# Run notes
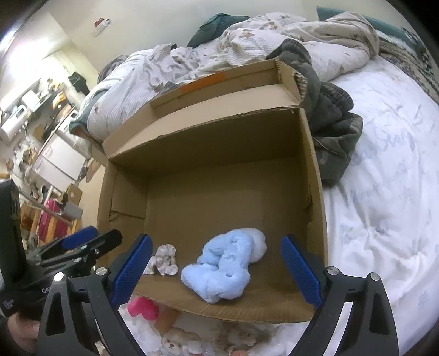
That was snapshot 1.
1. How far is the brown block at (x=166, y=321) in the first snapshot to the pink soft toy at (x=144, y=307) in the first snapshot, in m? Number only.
0.040
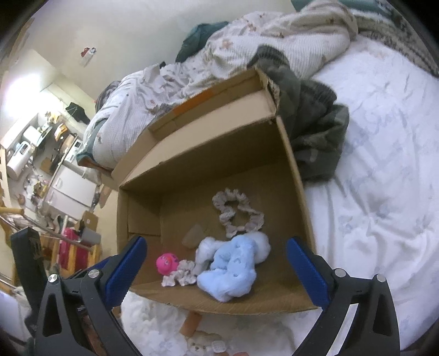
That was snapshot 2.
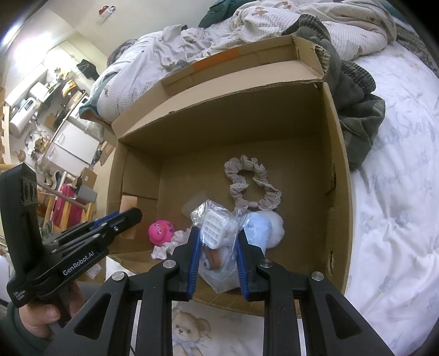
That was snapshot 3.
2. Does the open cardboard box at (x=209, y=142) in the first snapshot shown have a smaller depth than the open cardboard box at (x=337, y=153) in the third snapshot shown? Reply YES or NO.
NO.
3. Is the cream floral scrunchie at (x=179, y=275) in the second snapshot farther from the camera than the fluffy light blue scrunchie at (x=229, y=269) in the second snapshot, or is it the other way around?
cream floral scrunchie
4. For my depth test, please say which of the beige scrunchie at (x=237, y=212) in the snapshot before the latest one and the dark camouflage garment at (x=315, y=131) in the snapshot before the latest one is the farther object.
beige scrunchie
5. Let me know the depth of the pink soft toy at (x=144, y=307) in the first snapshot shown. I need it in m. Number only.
0.193
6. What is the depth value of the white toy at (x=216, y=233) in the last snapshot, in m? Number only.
0.107
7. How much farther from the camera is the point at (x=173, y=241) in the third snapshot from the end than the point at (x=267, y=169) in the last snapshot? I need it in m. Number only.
0.043
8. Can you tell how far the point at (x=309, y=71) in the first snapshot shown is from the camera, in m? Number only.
0.165
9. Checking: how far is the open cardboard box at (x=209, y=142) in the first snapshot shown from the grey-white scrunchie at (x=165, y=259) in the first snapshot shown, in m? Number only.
0.180
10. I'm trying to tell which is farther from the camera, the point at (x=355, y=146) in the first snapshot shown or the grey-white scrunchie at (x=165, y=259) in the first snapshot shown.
grey-white scrunchie at (x=165, y=259) in the first snapshot shown
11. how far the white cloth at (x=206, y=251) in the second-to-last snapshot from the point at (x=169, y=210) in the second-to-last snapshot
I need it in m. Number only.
0.131
